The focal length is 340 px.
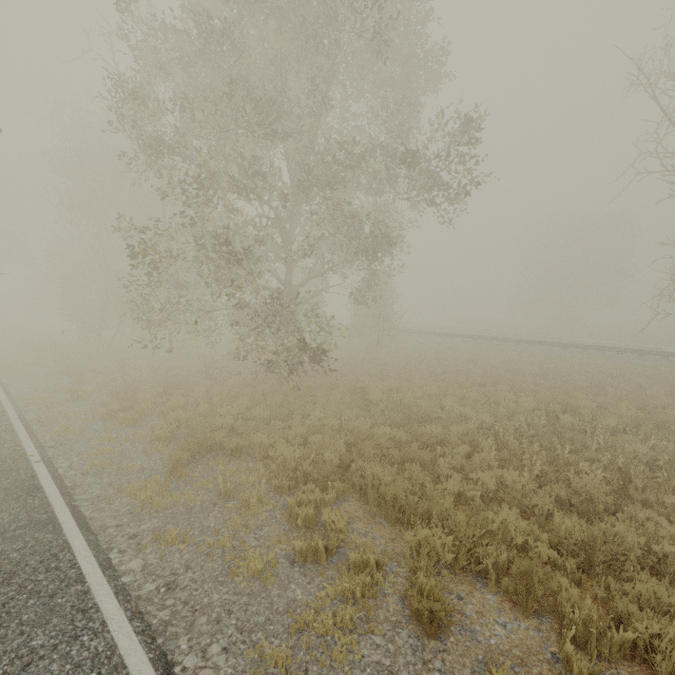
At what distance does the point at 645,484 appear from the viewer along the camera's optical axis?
276 inches

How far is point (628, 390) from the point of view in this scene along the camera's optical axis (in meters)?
13.3

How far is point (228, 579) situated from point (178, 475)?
9.64 ft

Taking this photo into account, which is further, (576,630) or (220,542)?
(220,542)

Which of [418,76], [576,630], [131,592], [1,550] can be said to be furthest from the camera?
[418,76]

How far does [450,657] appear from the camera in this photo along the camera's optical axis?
3.54m

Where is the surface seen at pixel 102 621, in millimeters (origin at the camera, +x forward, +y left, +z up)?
(3658, 2544, -3081)

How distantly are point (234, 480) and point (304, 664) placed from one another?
381 centimetres

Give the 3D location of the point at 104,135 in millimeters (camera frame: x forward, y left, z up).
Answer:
(25250, 17399, 15111)

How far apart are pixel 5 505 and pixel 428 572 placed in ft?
22.0

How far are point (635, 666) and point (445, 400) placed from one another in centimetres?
828

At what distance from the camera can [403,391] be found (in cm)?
1327

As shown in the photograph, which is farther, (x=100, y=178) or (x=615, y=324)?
(x=615, y=324)

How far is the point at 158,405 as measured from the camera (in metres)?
11.0

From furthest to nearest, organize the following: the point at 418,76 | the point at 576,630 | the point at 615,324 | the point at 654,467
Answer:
the point at 615,324 > the point at 418,76 > the point at 654,467 > the point at 576,630

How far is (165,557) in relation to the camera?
477 cm

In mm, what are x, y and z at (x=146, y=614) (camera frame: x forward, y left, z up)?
(3885, 2203, -3187)

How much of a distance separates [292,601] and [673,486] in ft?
23.8

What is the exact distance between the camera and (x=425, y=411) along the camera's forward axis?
10414 millimetres

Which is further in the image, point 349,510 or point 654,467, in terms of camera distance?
point 654,467

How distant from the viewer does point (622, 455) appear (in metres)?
7.20

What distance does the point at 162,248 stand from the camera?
1859 centimetres
